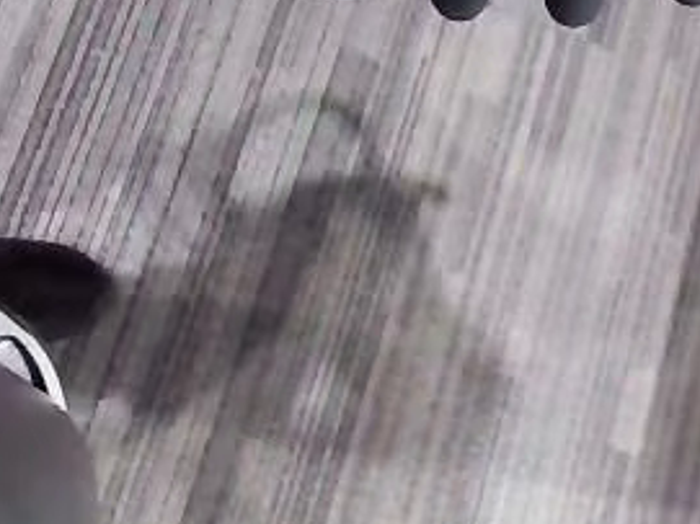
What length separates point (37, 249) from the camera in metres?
0.58

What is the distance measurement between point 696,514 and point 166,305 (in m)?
0.47

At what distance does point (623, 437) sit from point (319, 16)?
423 mm

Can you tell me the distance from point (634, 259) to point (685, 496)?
0.21 metres

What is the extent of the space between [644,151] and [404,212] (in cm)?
22.2

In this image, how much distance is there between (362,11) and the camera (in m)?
0.61

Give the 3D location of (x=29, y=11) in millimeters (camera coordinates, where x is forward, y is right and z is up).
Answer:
(578, -206, 169)

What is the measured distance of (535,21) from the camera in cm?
63.1

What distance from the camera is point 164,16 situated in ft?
1.94

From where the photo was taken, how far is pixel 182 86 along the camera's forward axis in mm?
593

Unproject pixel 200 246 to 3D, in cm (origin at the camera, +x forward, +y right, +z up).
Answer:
(59.8, -10.0, 1.3)

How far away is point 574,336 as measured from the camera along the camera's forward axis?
2.096 ft

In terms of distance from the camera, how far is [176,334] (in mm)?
598

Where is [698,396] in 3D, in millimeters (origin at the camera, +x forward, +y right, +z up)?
(656, 305, -122)

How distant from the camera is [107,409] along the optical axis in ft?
1.95

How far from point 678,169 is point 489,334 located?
0.743ft

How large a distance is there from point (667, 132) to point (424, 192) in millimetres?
230

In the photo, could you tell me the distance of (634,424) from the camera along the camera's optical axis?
2.126 feet
